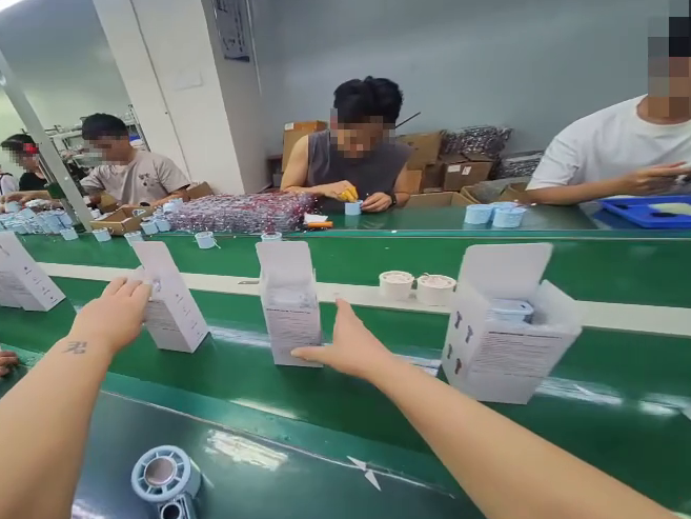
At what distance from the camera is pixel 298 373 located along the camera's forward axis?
0.513 meters

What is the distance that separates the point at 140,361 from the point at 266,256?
346 millimetres

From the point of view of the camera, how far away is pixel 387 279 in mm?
664

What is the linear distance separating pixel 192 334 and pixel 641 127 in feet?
4.330

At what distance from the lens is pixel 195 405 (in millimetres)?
415

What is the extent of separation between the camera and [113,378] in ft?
1.437

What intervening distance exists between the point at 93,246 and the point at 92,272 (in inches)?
22.62

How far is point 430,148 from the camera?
3.191 meters

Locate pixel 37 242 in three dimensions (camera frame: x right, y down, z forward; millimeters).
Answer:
(-1472, -122, 1260)

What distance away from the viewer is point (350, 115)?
1021 mm

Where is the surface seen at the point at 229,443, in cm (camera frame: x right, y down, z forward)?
(-13.3, 29.7, 36.5)

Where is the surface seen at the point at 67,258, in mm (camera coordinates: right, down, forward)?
(-1288, -17, 1264)

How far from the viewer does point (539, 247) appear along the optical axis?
416 mm

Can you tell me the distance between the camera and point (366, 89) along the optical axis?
0.989 m

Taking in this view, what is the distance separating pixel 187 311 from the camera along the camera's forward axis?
0.493m
